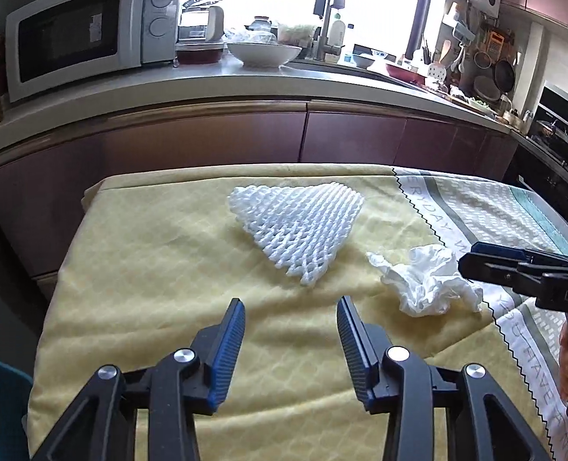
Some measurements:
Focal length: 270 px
(1) the depth at point (384, 120)? Roughly is fine. Tell me briefly.
Solution: 0.63 meters.
(2) Of the white bowl near (264, 53) and the kitchen counter near (244, 81), which one is farther from the camera? Tell me briefly.
Solution: Probably the white bowl.
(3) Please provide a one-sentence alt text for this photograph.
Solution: Black gripper jaws extend over a cloth-covered table in a kitchen.
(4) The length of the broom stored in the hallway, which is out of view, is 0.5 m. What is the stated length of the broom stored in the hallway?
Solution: 0.5 m
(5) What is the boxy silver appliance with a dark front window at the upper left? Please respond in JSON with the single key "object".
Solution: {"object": "microwave oven"}
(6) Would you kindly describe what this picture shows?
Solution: The picture shows a kitchen in which black grippers reach over a table with a yellowish cover, on which lie a white mesh-like item and a crumpled white piece of material, with a counter behind.
(7) For point (438, 197) and point (358, 147), whose distance to the camera is larger? Answer in a sentence.
Solution: That's point (358, 147).
